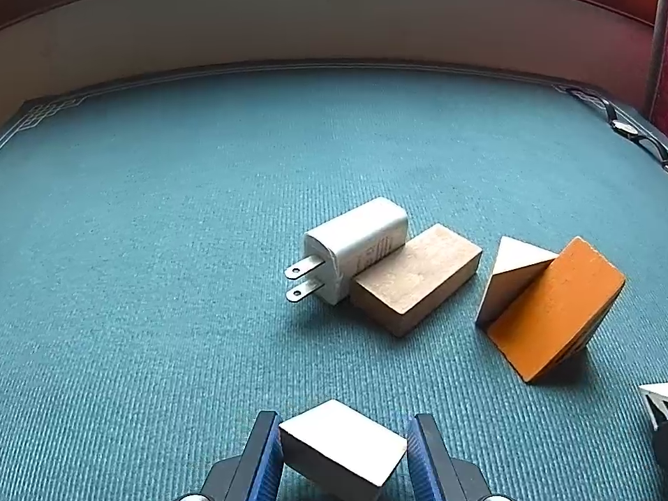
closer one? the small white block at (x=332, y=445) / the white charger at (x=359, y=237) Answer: The small white block.
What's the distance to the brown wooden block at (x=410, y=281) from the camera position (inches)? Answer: 6.8 inches.
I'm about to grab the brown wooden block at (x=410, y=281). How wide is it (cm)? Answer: 3.0 centimetres.
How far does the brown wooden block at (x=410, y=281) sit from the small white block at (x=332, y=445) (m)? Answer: 0.088 metres.
